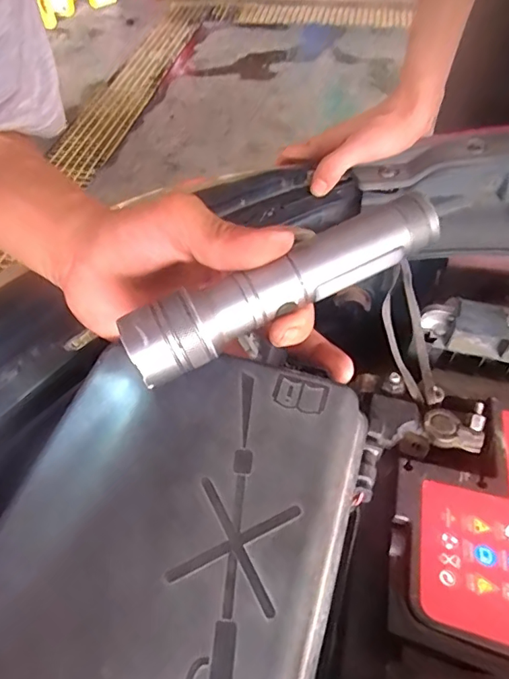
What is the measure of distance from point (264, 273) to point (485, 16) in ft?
1.932

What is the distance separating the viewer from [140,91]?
246.4 cm

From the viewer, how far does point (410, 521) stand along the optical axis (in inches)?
10.32

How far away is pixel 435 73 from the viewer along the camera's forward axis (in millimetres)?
415

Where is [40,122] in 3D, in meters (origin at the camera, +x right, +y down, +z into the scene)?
(-0.147, -0.149, 0.346)

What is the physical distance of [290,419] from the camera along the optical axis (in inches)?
8.98

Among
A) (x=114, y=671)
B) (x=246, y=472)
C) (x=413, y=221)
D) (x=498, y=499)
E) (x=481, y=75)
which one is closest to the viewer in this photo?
(x=114, y=671)

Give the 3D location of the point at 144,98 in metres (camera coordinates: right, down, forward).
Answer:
(-0.525, -1.151, 2.409)

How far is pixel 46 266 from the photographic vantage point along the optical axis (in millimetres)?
299

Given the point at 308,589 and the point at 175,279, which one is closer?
the point at 308,589

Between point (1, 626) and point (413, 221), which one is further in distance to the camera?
point (413, 221)

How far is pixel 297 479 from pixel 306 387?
1.75 inches

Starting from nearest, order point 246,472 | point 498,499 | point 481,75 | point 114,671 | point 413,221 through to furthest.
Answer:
point 114,671, point 246,472, point 413,221, point 498,499, point 481,75

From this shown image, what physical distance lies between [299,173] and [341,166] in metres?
0.066

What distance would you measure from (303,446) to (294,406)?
0.065ft

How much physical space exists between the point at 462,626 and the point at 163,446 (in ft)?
0.518

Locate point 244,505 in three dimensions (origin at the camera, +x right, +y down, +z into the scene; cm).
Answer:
(-0.4, 6.7, 20.4)

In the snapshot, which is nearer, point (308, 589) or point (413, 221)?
point (308, 589)

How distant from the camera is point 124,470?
8.62 inches

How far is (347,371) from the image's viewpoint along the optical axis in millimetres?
270

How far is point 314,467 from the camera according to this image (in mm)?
215

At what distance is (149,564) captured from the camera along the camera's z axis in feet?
0.630

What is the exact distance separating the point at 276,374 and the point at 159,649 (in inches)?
4.71
